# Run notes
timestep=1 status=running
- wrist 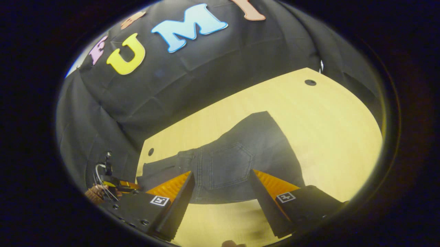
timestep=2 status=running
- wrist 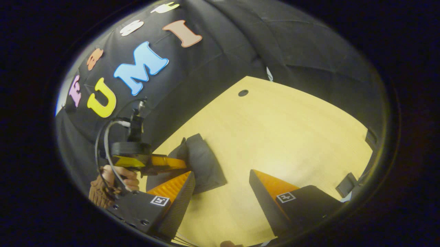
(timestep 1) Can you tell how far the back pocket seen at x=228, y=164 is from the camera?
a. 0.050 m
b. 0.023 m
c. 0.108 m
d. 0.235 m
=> d. 0.235 m
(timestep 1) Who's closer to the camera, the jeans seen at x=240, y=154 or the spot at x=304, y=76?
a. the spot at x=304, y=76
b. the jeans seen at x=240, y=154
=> b. the jeans seen at x=240, y=154
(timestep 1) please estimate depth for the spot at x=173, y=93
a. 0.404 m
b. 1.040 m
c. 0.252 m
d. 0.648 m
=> d. 0.648 m
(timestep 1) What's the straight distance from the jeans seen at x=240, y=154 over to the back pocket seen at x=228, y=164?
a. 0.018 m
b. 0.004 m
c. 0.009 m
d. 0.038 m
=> d. 0.038 m
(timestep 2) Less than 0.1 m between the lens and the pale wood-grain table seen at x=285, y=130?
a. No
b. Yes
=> a. No
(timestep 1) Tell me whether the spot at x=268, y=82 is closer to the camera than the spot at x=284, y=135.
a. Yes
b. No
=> b. No
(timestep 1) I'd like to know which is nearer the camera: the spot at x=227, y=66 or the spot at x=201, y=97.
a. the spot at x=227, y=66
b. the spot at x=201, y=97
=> a. the spot at x=227, y=66
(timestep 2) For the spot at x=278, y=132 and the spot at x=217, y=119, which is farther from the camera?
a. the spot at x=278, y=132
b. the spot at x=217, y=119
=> b. the spot at x=217, y=119
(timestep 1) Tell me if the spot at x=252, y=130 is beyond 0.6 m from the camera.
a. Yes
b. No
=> b. No
